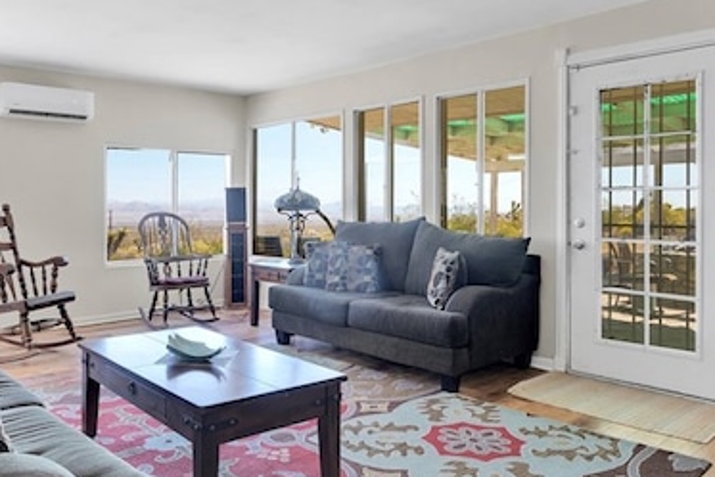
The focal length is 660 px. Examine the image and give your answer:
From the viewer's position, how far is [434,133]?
5.46m

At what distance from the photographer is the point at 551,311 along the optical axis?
15.4 ft

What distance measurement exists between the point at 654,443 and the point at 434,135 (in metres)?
2.92

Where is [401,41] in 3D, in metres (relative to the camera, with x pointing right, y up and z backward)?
(0.31, 1.48, -5.04)

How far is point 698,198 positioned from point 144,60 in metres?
4.16

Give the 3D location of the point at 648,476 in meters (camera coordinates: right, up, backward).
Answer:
(1.21, -1.00, -2.91)

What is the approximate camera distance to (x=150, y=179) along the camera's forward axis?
6538mm

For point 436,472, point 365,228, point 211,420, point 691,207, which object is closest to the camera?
point 211,420

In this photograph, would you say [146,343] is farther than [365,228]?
No

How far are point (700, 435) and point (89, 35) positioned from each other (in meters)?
4.49

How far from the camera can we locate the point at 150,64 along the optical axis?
5.53 metres

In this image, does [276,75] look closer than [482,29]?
No

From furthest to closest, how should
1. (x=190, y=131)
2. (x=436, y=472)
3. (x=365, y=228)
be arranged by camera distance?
(x=190, y=131)
(x=365, y=228)
(x=436, y=472)

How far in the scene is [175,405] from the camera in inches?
92.6

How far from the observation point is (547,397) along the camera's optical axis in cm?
401

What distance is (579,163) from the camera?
457 centimetres

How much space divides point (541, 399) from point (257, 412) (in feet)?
7.08

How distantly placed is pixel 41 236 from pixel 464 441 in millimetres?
4316

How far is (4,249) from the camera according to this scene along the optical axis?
194 inches

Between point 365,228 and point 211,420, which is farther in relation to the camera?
point 365,228

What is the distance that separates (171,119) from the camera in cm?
659

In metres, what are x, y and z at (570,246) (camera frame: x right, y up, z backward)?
(1.41, -0.06, -4.63)

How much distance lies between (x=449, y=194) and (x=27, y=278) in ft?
12.5
